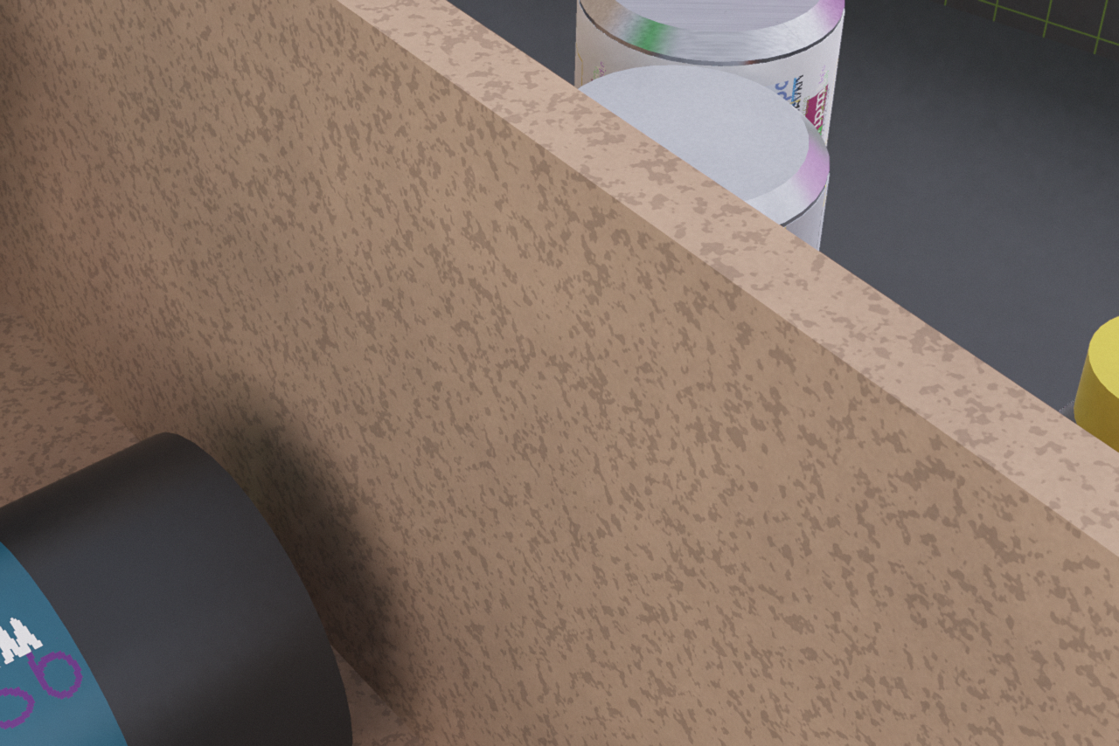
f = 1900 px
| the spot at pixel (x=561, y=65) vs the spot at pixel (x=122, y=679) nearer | the spot at pixel (x=122, y=679) |
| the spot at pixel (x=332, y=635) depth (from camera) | 16.2 in |
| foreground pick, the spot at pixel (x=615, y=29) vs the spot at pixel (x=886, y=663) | the spot at pixel (x=886, y=663) |
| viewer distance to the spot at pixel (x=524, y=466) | 12.1 in |
